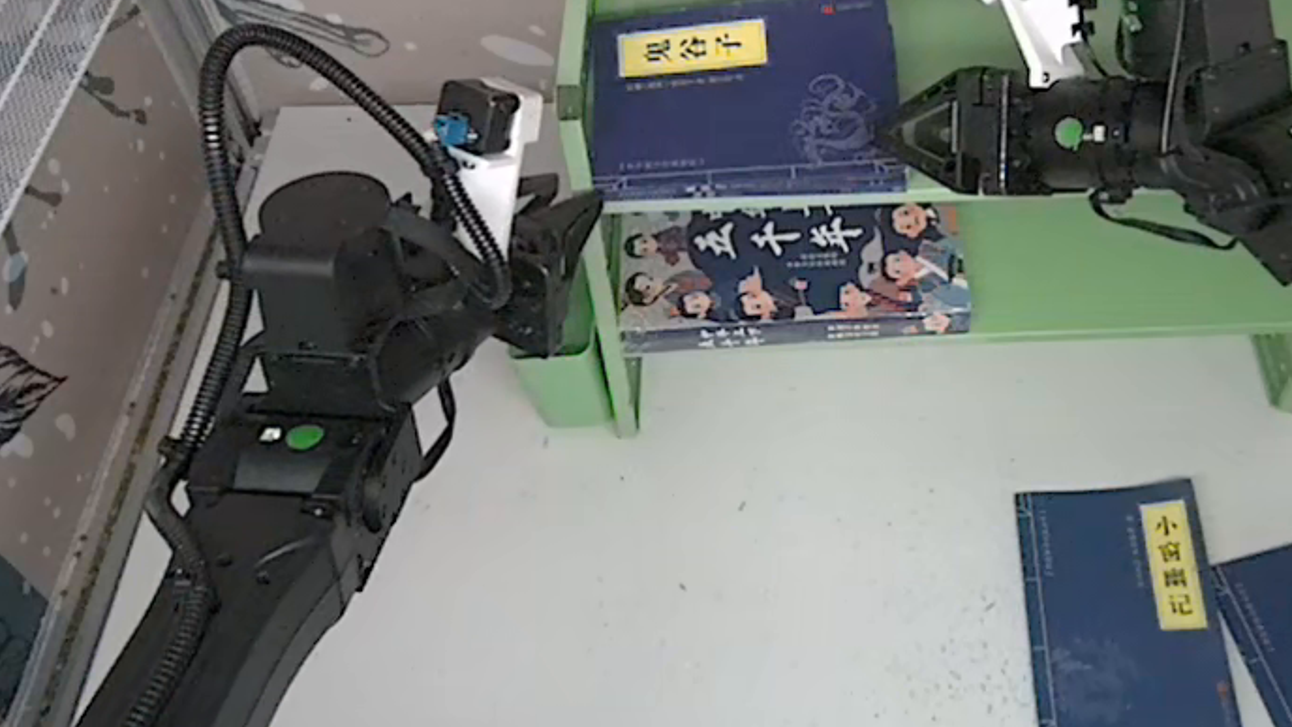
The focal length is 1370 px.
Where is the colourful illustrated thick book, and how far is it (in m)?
(861, 269), 0.927 m
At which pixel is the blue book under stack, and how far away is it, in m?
(1129, 630), 0.912 m
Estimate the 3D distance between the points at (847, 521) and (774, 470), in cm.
6.5
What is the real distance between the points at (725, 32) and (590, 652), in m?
0.422
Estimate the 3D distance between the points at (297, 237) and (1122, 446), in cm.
62.4
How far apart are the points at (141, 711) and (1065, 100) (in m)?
0.502
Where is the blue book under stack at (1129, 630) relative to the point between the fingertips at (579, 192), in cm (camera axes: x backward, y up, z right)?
-11.8, -28.9, 34.7
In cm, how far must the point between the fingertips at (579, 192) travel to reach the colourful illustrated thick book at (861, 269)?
22.0
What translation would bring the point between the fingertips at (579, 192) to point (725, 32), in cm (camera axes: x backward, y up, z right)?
-4.8, 10.0, 8.2
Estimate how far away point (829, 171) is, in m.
0.802
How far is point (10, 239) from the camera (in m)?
0.958
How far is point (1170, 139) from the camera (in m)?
0.659
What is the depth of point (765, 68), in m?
0.832
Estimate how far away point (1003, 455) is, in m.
0.999
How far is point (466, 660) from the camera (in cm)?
90.2
